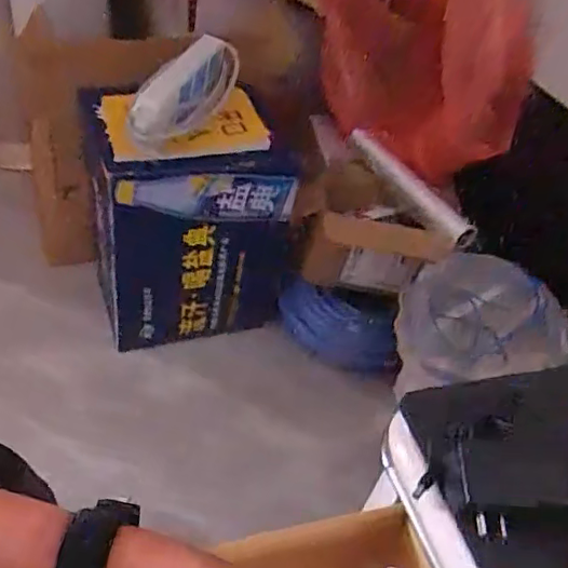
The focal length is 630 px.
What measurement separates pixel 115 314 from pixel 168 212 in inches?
8.15

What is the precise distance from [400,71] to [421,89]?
0.050m

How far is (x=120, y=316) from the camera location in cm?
90.9

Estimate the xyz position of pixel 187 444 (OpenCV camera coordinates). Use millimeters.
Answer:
(-139, 231, 883)

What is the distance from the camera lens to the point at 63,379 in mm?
909

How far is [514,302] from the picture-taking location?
2.658 feet

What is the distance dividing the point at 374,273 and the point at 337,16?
1.543ft

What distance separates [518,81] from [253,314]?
0.542 m

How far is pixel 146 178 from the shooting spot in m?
0.735

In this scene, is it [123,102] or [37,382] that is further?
[37,382]

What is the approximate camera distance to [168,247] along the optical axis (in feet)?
2.728

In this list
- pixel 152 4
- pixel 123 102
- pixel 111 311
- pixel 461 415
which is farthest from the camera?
pixel 152 4

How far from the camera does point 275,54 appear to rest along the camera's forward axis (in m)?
1.208

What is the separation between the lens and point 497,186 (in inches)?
34.94

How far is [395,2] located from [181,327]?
24.43 inches

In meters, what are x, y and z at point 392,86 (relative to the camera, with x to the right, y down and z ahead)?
(0.191, -0.351, 1.181)

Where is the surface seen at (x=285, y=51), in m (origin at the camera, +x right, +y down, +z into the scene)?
(0.000, -0.429, 1.203)

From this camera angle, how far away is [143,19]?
112.9 cm

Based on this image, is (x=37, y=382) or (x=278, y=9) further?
(x=278, y=9)

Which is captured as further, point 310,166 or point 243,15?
point 243,15

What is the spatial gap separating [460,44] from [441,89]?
0.096 metres

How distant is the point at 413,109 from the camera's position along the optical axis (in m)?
1.201

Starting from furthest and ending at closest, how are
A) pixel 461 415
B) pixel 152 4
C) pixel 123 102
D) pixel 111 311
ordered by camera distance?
pixel 152 4 > pixel 111 311 > pixel 123 102 > pixel 461 415
